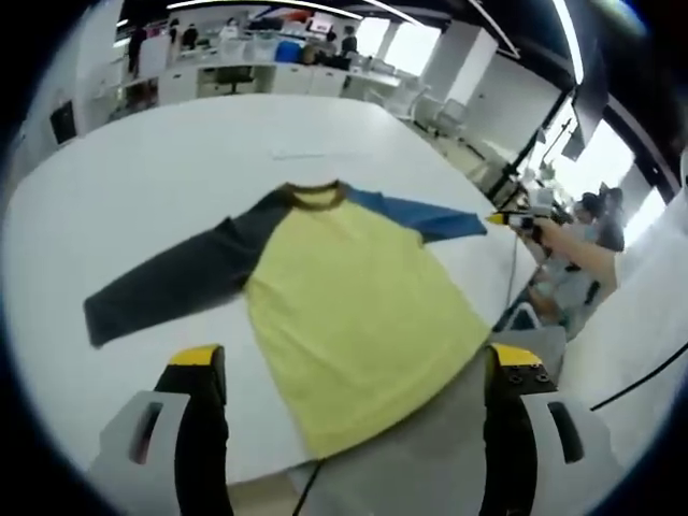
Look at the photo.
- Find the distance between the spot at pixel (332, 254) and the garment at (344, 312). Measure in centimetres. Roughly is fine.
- Around 10 centimetres
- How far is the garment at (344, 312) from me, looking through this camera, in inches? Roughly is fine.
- Around 13 inches
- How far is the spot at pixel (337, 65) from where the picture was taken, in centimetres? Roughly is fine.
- Around 193 centimetres
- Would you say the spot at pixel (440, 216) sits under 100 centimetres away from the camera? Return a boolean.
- True
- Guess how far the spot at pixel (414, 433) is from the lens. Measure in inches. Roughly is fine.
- Around 9 inches
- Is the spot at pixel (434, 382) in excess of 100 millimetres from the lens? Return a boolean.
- True
